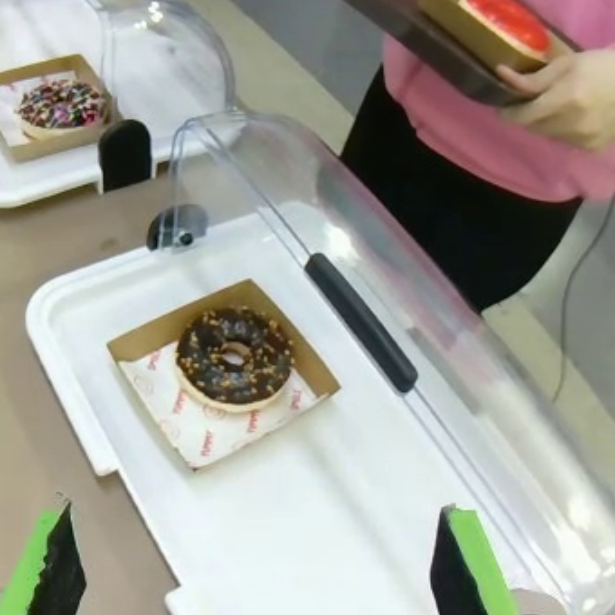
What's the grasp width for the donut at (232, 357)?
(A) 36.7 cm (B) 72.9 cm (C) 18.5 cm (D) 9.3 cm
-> (D)
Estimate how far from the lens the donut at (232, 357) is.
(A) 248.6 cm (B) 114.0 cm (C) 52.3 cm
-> (C)
